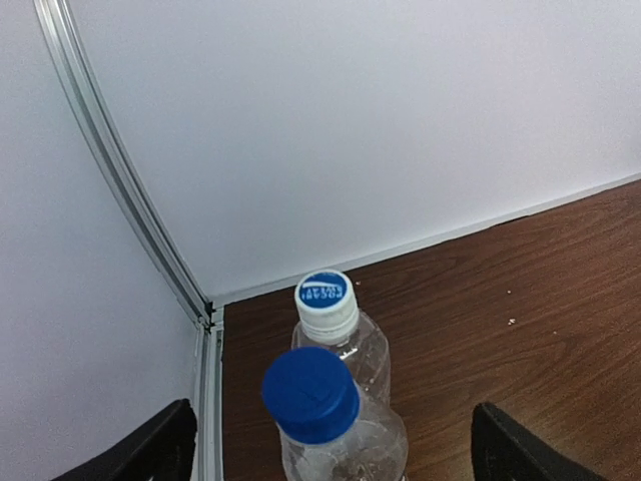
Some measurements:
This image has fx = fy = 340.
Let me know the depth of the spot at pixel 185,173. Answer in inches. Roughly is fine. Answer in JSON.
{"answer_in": 16}
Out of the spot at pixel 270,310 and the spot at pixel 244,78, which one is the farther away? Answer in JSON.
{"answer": "spot at pixel 270,310"}
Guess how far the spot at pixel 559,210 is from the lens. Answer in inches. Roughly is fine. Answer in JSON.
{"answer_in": 19}
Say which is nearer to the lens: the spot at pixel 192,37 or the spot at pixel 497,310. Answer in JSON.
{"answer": "spot at pixel 192,37"}
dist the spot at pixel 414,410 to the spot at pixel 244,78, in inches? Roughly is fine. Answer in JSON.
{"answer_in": 16}
